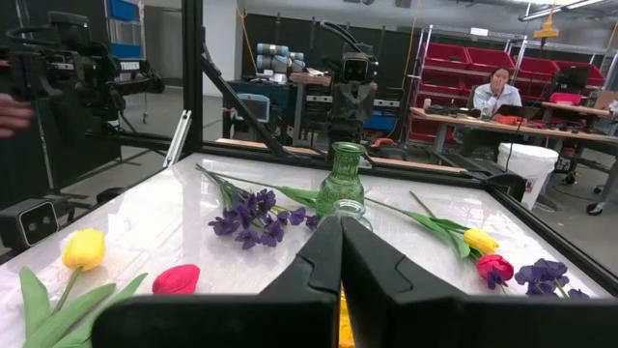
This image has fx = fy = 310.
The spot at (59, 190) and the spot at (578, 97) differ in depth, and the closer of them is the spot at (59, 190).
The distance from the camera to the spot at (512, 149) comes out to 2.52 m.
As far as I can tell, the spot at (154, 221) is 0.44 m from the camera.
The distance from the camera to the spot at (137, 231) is 0.41 m.
